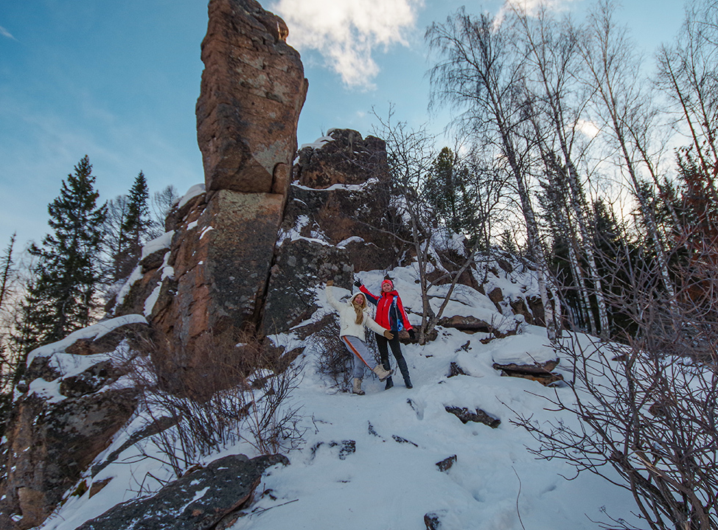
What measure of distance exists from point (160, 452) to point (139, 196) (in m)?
22.9

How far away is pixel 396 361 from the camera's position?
19.4ft

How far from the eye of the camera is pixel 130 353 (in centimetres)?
694

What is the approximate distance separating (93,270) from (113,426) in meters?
14.0

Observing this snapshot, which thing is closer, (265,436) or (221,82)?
(265,436)

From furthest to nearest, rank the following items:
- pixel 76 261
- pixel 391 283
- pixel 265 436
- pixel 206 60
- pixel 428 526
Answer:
1. pixel 76 261
2. pixel 206 60
3. pixel 391 283
4. pixel 265 436
5. pixel 428 526

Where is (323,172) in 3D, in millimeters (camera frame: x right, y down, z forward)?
(-963, -2703, 10612)

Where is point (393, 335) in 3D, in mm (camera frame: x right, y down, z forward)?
(563, 1090, 5664)

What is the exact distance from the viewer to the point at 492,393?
431cm

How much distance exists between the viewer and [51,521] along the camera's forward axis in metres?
4.94

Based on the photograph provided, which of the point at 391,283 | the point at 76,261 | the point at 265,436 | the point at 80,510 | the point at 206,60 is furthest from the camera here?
the point at 76,261

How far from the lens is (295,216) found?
9490mm

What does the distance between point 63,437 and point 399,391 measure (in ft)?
19.0

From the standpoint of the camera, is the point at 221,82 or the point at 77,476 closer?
the point at 77,476

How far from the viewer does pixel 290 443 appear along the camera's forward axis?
356cm

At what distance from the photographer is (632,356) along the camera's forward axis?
170 centimetres

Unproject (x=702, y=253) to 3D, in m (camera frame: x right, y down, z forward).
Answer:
(1.69, -0.06, 1.64)

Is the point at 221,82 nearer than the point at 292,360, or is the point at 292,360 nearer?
the point at 292,360

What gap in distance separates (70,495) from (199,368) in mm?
3516

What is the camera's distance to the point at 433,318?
25.0 feet

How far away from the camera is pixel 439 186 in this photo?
8267 mm

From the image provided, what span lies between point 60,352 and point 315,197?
6.29 meters

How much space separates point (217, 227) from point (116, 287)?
1247 centimetres
